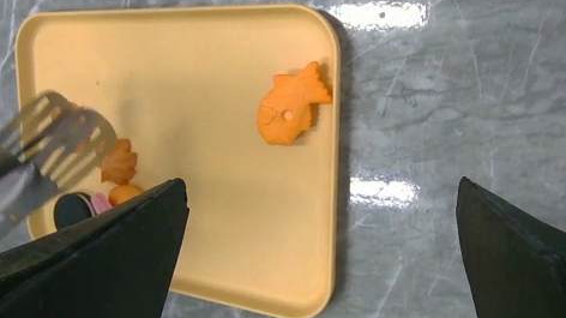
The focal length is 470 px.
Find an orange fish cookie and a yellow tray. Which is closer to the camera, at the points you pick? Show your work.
Orange fish cookie: pixel (284, 115), depth: about 31.5 cm
Yellow tray: pixel (180, 77), depth: about 36.1 cm
Compare the depths: 31.5 < 36.1
Closer to the camera: orange fish cookie
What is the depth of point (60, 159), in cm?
32.0
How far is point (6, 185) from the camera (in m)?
0.299
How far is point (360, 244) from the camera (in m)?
0.324
